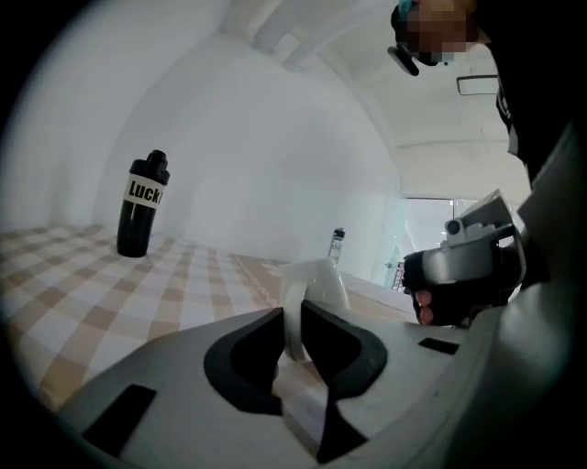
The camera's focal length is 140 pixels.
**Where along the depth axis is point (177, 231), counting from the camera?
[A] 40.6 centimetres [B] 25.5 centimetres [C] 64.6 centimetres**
A

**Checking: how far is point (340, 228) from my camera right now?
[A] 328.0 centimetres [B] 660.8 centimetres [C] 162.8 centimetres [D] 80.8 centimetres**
D

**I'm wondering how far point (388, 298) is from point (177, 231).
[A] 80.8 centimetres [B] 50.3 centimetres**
A

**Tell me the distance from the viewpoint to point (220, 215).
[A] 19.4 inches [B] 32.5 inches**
A

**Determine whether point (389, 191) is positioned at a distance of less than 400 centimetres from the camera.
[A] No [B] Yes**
B

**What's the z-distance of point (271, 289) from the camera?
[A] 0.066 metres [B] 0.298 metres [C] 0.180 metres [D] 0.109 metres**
B

